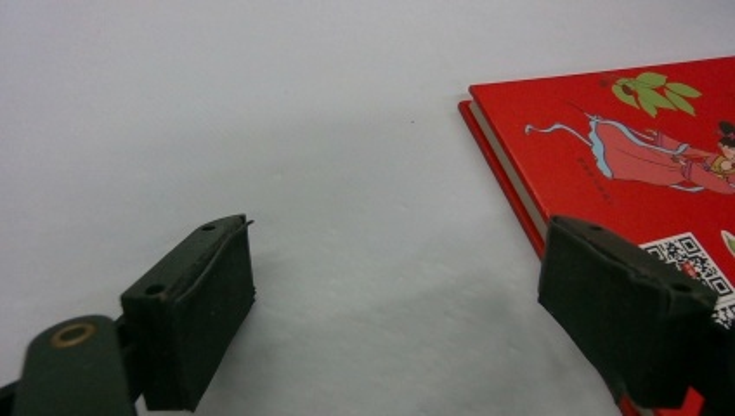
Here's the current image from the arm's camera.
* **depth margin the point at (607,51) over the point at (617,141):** 0.050 m.
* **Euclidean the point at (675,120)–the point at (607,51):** 0.059 m.
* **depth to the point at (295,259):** 0.107 m.
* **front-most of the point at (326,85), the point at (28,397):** The point at (28,397).
